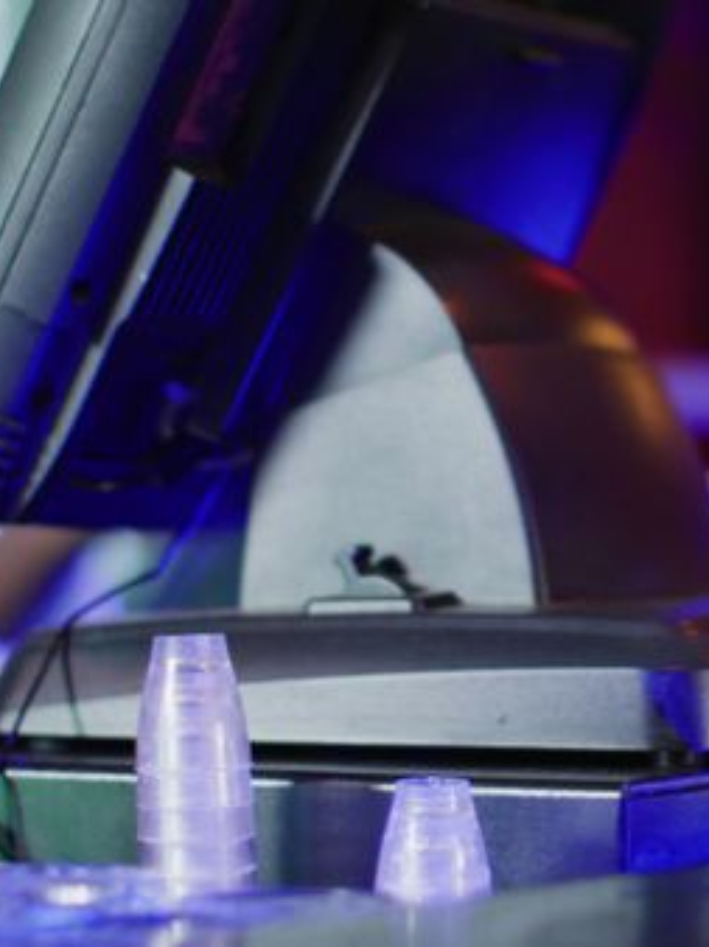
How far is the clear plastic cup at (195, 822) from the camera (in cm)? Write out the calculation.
Edges: (136, 827), (254, 823)
Physical size ≈ 4.4 cm
Size in pixels = √((254 - 136)² + (827 - 823)²) = 118 px
Focal length ≈ 4310 px
Distance from the camera = focal length · physical size / size in pixels = 4310 · 4.4 / 118 = 160.7 cm
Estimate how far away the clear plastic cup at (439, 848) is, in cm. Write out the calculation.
Edges: (432, 775), (432, 904)
Physical size ≈ 4.6 cm
Size in pixels = 904 - 775 = 129 px
Distance from the camera = focal length · physical size / size in pixels = 4310 · 4.6 / 129 = 153.7 cm
